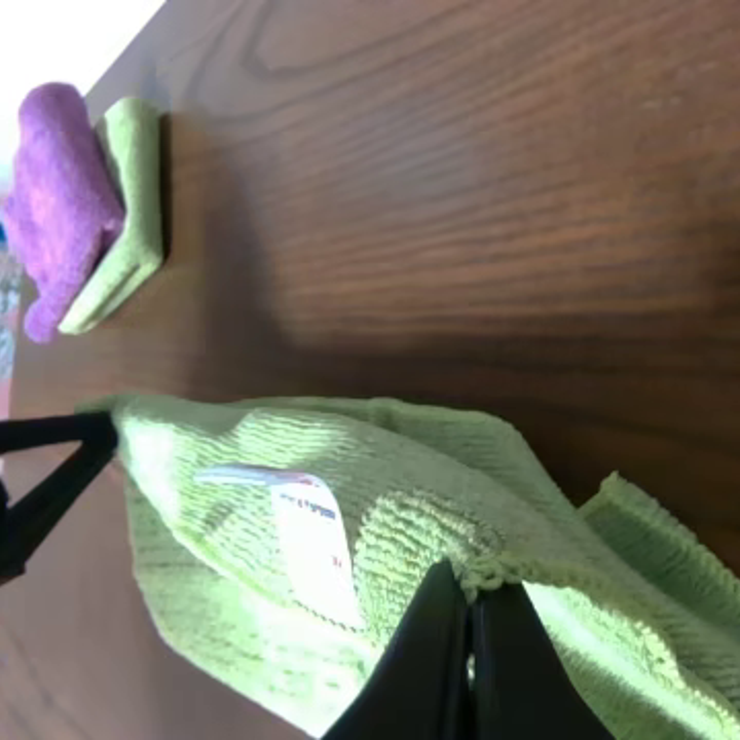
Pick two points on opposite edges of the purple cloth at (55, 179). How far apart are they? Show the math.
Actual span ≈ 13.7 cm
Endpoints: (36, 89), (79, 290)
Span in pixels = √((79 − 36)² + (290 − 89)²) = 206 px
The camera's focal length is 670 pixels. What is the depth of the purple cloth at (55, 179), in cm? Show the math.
Depth = focal length × actual span / span in pixels = 670 × 13.7 / 206 = 44.6 cm
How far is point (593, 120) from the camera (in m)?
0.188
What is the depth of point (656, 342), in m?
0.167
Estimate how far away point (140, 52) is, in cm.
52.2
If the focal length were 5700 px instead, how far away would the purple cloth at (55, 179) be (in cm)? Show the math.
Depth = focal length × actual span / span in pixels = 5700 × 13.7 / 206 = 379.1 cm
